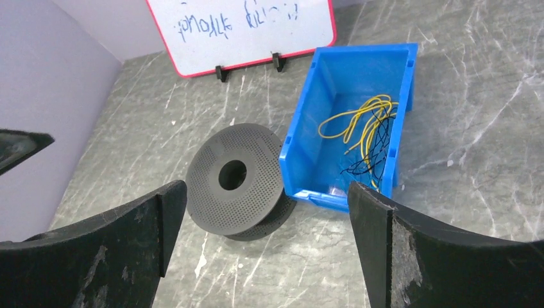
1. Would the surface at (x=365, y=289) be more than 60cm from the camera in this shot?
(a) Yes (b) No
b
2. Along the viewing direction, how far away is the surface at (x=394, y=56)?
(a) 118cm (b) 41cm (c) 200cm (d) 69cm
b
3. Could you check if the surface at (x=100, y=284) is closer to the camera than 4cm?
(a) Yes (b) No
b
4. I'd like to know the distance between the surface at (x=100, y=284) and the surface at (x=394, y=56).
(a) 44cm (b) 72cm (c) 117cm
a
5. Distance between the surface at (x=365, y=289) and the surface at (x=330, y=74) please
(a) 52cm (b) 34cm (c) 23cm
b
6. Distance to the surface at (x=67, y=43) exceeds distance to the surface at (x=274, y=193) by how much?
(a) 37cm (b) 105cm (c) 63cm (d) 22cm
a
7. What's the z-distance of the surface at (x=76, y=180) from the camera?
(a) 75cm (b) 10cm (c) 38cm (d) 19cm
a
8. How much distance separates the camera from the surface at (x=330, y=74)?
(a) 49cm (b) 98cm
a
